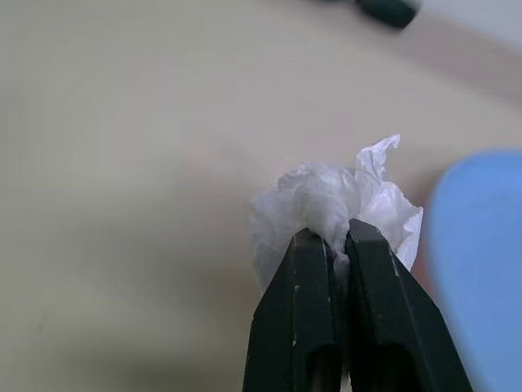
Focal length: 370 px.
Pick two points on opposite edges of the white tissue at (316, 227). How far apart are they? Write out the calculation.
True size ~ 4.9 cm
Edge pixels: (252, 247), (408, 200)
Size in pixels = sqrt((408 - 252)**2 + (247 - 200)**2) = 163 px
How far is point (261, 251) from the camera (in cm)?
9.9
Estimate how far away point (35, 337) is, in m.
0.108
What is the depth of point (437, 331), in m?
0.061
